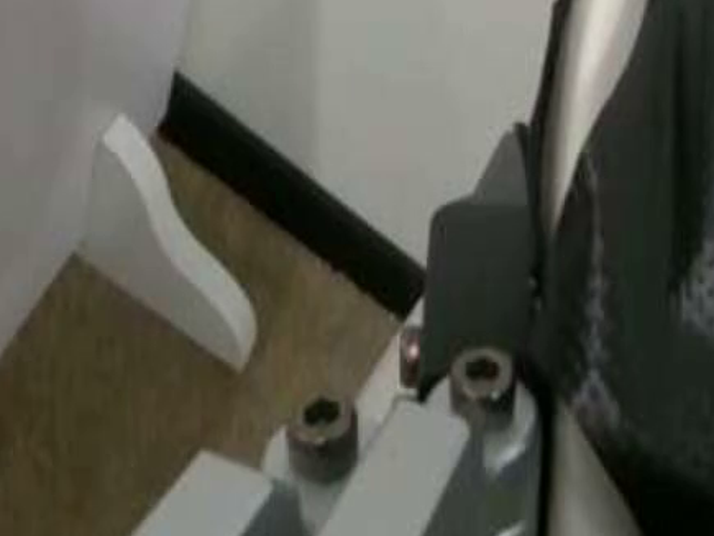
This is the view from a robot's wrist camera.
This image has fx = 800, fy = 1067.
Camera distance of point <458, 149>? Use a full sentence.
Point <458, 149> appears at a camera distance of 56.9 cm.
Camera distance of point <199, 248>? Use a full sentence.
Point <199, 248> appears at a camera distance of 58.4 cm.
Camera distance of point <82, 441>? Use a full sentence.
Point <82, 441> appears at a camera distance of 55.9 cm.
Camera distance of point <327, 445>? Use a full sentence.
Point <327, 445> appears at a camera distance of 9.5 cm.
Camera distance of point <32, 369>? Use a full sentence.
Point <32, 369> appears at a camera distance of 56.5 cm.
